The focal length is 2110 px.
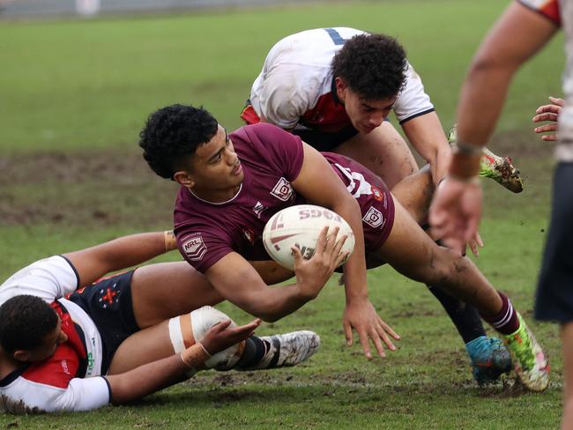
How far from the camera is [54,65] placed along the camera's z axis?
52562mm

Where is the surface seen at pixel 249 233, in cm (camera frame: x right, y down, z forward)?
(-19, 10, 1083)

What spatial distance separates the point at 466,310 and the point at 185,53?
42.8m

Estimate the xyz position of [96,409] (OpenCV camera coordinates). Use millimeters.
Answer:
(-1003, 1026, 11141)

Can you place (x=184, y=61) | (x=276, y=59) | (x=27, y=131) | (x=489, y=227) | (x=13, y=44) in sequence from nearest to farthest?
(x=276, y=59)
(x=489, y=227)
(x=27, y=131)
(x=184, y=61)
(x=13, y=44)

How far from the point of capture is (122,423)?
10.6 meters

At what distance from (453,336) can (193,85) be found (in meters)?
28.1

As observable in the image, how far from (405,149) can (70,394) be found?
357 cm

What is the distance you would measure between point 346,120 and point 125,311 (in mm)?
1938

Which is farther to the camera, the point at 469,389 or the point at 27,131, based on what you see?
the point at 27,131

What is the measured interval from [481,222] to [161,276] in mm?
10112

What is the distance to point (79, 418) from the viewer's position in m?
10.8

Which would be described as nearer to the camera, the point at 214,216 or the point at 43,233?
the point at 214,216

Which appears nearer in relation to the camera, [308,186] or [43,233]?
[308,186]

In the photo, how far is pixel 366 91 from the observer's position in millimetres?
11664

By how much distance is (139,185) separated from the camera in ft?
86.3

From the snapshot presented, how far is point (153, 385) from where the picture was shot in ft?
36.6

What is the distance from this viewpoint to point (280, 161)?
10781mm

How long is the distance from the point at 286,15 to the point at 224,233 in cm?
6214

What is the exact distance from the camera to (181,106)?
1063 centimetres

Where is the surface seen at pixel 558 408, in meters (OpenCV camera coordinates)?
(1.37, 0.97, 10.60)

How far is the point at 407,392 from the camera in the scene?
1159 cm

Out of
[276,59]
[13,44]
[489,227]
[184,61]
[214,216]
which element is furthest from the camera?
[13,44]
